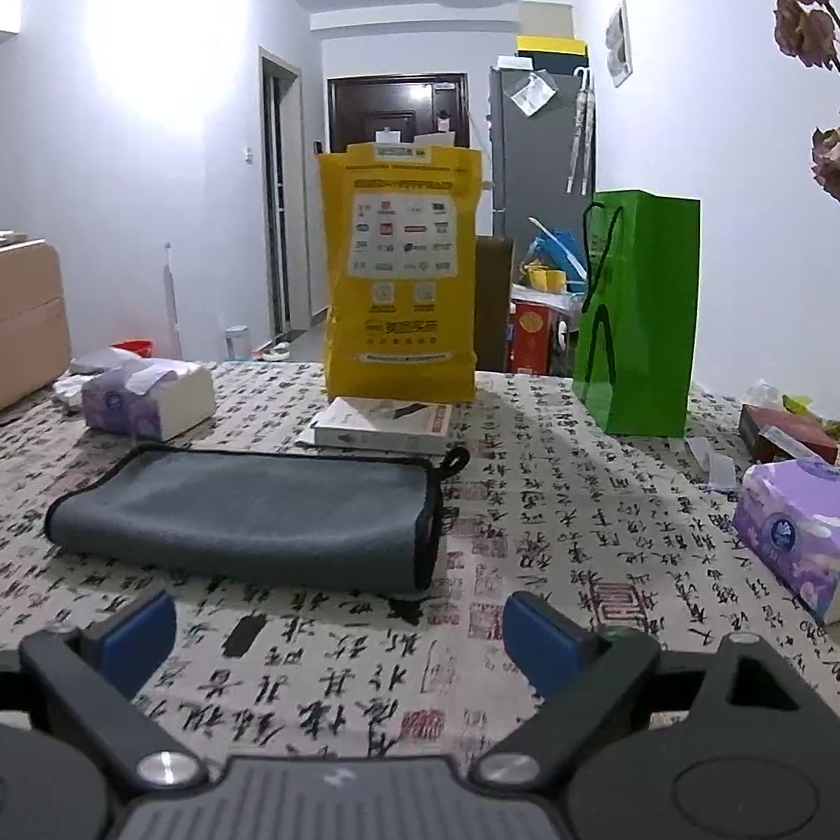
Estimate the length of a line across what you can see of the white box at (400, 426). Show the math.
True size ≈ 13.6 cm
Edge pixels: (313, 420), (448, 430)
Size in the image = √((448 - 313)² + (430 - 420)²) = 135 px
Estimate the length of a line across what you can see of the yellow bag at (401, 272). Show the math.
True size ≈ 16.6 cm
Edge pixels: (328, 271), (475, 274)
Size in the image = √((475 - 328)² + (274 - 271)²) = 147 px
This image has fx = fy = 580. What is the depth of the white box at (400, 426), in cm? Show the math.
Depth = focal length · true size / size in the image = 580 · 13.6 / 135 = 58.4 cm
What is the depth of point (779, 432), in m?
0.497
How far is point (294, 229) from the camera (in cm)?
412.0
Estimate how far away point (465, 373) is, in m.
0.676
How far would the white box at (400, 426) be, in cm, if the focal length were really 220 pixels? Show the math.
Depth = focal length · true size / size in the image = 220 · 13.6 / 135 = 22.2 cm
